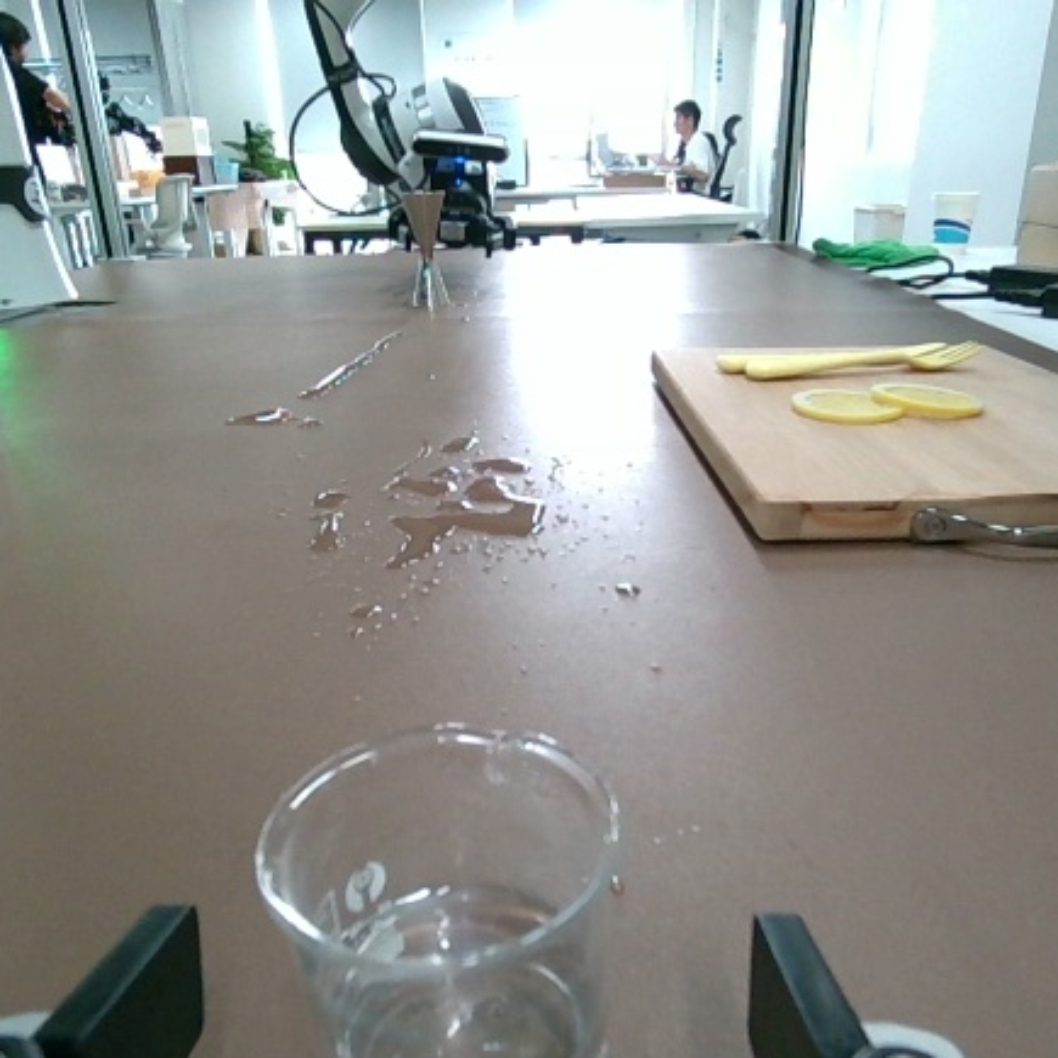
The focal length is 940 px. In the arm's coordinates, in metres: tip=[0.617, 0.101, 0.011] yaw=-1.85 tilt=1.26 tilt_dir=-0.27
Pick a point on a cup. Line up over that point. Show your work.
Cup: at (439, 862)
Spot straight below the gripper: (489, 990)
Offset right in the picture ≈ -0.014 m
Offset up in the picture ≈ 0.041 m
Picture right, in the arm's axes = (cos(yaw), sin(yaw)) = (cos(-1.85), sin(-1.85)) = (-0.276, -0.961)
Picture up, in the arm's axes = (-sin(yaw), cos(yaw)) = (0.961, -0.276)
Move = offset right * picture right + offset up * picture up = -0.014 * (-0.276, -0.961) + 0.041 * (0.961, -0.276) = (0.043, 0.002) m
Goal = tip + move = (0.617, 0.101) + (0.043, 0.002) = (0.660, 0.103) m
Distance to move = sqrt(0.043^2 + 0.002^2) = 0.043 m
Lined up before the move (within 0.02 m)? 0.043 >= 0.02, so no
